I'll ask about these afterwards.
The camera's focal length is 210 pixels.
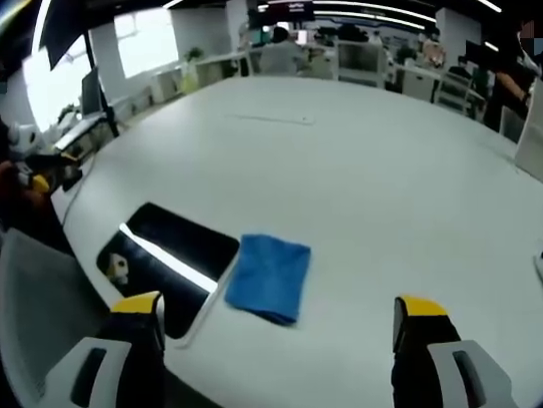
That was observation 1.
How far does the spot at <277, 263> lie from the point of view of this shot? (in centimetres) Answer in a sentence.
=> The distance between the lens and the spot at <277, 263> is 24.4 centimeters.
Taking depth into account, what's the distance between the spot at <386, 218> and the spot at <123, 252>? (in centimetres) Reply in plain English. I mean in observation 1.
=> Straight-line distance, the spot at <386, 218> to the spot at <123, 252>: 41.3 centimeters.
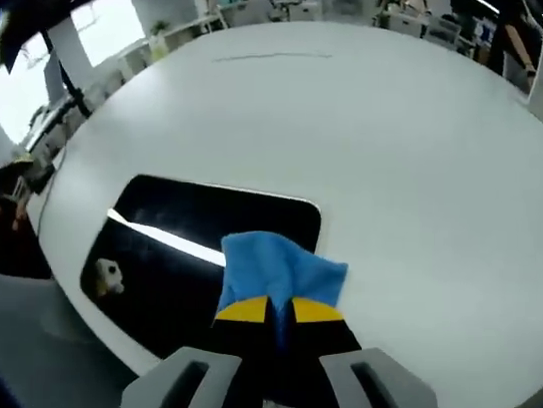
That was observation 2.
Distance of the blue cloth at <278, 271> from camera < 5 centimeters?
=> No.
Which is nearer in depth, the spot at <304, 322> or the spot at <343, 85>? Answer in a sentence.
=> Of the spot at <304, 322> and the spot at <343, 85>, the lower depth value goes to the spot at <304, 322>.
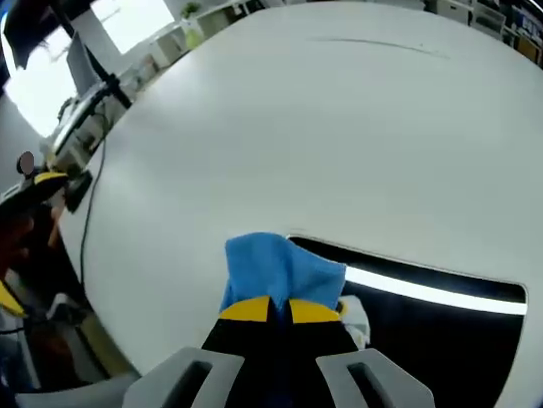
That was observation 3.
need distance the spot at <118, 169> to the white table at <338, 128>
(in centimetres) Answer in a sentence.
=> The Euclidean distance from the spot at <118, 169> to the white table at <338, 128> measures 34.8 centimeters.
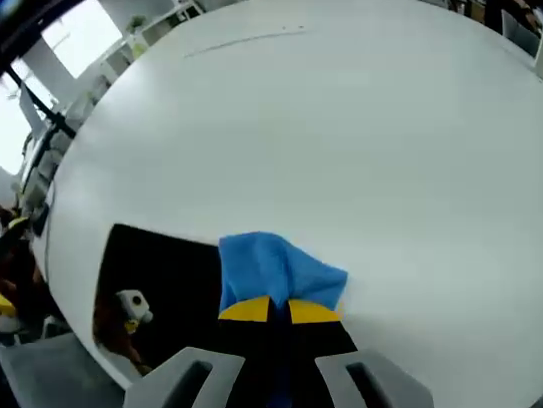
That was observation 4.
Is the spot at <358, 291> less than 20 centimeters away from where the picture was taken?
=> Yes.
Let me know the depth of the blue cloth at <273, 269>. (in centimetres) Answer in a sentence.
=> As far as I can tell, the blue cloth at <273, 269> is 11.3 centimeters from the camera.
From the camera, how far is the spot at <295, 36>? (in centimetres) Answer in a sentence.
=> The distance between the camera and the spot at <295, 36> comes out to 28.7 centimeters.
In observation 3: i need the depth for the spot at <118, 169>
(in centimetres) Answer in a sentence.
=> The spot at <118, 169> appears at a camera distance of 29.4 centimeters.
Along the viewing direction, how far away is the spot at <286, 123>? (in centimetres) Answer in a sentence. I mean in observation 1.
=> The camera sees the spot at <286, 123> at a depth of 53.8 centimeters.
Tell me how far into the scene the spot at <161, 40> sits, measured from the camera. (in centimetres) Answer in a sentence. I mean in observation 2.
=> The estimated depth of the spot at <161, 40> from the camera is 260.0 centimeters.
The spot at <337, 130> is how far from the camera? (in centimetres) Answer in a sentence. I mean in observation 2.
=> From the lens, the spot at <337, 130> is about 22.0 centimeters away.
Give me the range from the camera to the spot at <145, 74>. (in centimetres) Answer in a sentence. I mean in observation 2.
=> The spot at <145, 74> appears at a camera distance of 57.3 centimeters.
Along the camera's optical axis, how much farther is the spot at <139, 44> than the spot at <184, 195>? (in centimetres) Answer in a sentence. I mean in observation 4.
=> Seen from the camera, the spot at <139, 44> lies further off than the spot at <184, 195> by about 219.1 centimeters.
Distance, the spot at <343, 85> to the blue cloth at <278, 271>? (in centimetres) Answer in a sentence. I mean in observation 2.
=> The vector from the spot at <343, 85> to the blue cloth at <278, 271> has a length of 29.8 centimeters.
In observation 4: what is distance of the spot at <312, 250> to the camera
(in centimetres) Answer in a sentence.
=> The spot at <312, 250> lies at roughly 14.0 centimeters from the camera.
